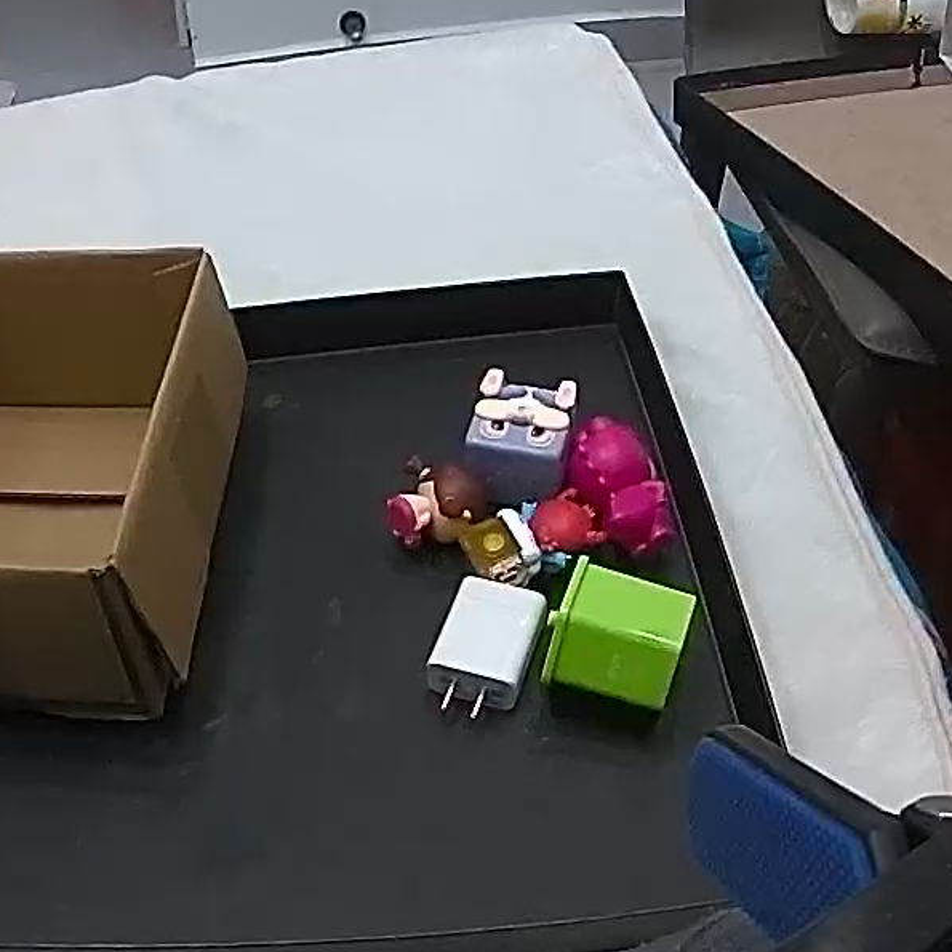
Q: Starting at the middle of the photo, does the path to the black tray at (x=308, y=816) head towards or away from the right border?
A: away from
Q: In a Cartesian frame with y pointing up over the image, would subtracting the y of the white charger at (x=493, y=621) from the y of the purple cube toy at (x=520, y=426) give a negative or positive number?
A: positive
